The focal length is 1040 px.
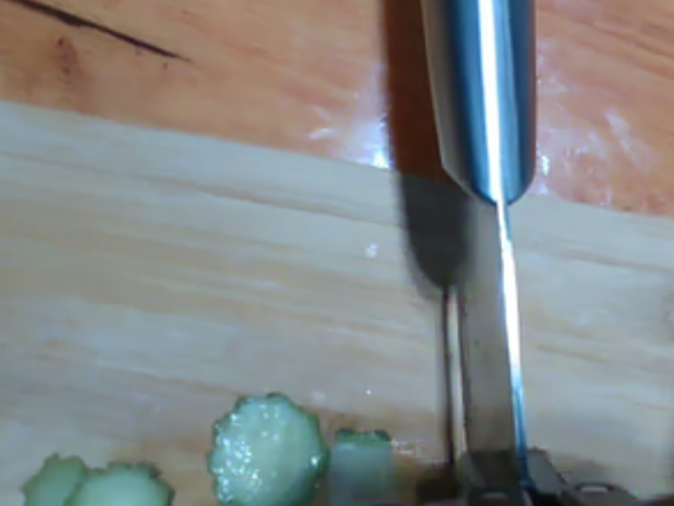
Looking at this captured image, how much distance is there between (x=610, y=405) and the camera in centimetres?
29.1

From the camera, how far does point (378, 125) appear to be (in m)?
0.31

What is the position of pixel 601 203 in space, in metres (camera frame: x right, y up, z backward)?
(0.078, 0.015, -0.307)

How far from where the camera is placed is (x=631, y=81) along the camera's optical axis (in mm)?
307

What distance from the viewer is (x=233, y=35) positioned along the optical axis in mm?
311

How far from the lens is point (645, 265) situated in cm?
29.6

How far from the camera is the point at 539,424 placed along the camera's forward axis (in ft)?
0.95

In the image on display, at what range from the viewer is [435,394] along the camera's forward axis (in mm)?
268

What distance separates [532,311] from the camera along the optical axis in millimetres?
295

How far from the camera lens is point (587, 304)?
0.968ft
